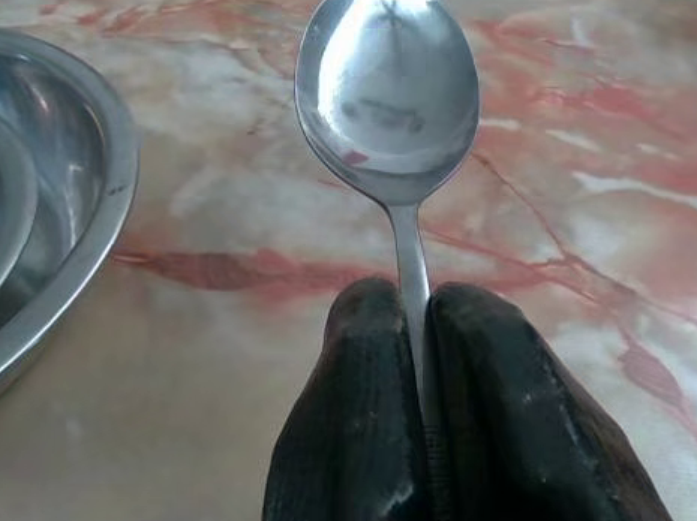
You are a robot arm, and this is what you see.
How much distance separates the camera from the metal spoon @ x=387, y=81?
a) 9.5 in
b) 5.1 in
b
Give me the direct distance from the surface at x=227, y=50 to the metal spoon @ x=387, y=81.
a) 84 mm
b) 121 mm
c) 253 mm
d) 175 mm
d
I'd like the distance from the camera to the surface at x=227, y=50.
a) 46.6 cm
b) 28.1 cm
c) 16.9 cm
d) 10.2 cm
b
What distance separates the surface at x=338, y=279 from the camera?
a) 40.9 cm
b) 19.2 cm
b
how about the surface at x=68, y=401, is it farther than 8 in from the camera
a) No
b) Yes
a
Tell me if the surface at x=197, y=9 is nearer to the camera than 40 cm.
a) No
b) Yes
b
